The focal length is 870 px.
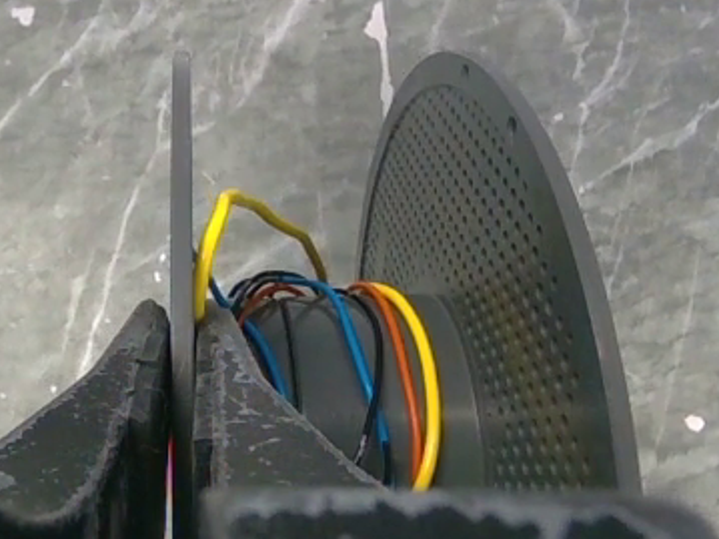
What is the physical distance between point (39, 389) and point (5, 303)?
1.70 inches

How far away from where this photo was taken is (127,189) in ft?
1.294

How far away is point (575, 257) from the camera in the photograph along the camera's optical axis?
0.149 meters

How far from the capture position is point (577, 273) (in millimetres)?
148

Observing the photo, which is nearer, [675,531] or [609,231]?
[675,531]

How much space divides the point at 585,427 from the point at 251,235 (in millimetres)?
266

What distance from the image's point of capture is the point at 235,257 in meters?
0.390

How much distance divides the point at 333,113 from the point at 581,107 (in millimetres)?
117

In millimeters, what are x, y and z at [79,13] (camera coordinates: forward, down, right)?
(416, -130, -142)

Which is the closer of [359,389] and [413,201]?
[359,389]

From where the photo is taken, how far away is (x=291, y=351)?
0.614 feet

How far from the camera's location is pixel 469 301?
18.3 cm

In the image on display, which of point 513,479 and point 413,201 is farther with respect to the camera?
point 413,201

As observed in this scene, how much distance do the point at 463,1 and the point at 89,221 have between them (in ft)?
0.700

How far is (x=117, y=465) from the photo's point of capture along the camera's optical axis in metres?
0.081

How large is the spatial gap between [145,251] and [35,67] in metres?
0.113

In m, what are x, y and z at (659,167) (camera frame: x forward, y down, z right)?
(0.420, -0.048, 0.135)

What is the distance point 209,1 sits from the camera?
42.4 centimetres

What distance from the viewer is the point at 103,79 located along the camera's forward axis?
16.05 inches

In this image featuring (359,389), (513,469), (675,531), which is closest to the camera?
(675,531)

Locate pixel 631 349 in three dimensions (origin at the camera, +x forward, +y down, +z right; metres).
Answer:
(0.396, 0.034, 0.115)

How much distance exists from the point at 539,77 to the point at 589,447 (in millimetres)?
311

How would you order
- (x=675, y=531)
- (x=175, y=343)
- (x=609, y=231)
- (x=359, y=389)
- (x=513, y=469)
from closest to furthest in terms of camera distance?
(x=675, y=531)
(x=175, y=343)
(x=513, y=469)
(x=359, y=389)
(x=609, y=231)
